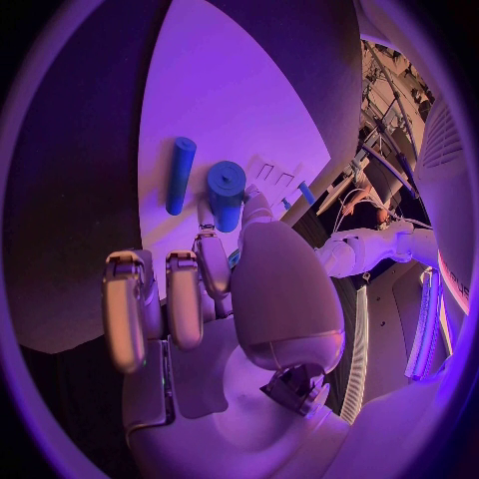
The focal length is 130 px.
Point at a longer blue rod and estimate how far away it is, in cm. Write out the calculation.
Position in the image: (180, 175)
Edges: (173, 215), (186, 138)
Size in pixels = √((186 - 173)² + (215 - 138)²) = 78 px
Actual size ≈ 4.8 cm
Distance = focal length × actual size / size in pixels = 130 × 4.8 / 78 = 8.0 cm
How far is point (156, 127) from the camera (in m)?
0.061
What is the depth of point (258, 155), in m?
0.132
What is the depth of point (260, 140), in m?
0.117
